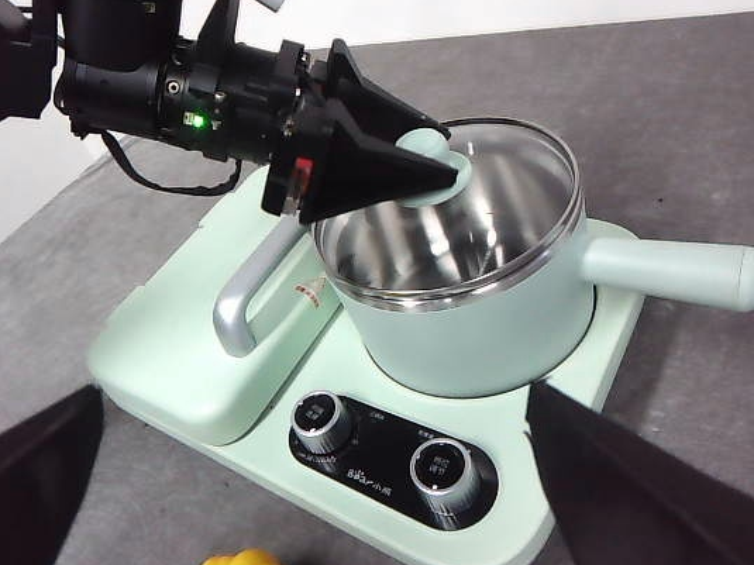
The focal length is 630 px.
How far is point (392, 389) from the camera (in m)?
0.407
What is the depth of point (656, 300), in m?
0.445
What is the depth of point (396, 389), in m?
0.405
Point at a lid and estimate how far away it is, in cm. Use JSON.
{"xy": [536, 182], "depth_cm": 37.6}
